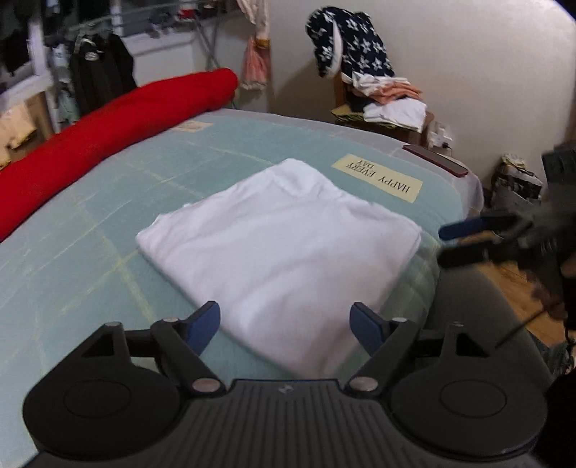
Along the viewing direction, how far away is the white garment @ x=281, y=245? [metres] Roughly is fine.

0.29 m

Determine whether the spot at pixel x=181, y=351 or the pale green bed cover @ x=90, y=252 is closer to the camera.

The spot at pixel x=181, y=351

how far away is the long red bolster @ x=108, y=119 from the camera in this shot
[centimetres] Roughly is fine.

59 cm

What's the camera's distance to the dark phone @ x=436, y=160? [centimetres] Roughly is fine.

50 cm

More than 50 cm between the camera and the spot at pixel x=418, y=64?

Yes

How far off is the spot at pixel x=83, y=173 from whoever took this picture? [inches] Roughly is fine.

21 in

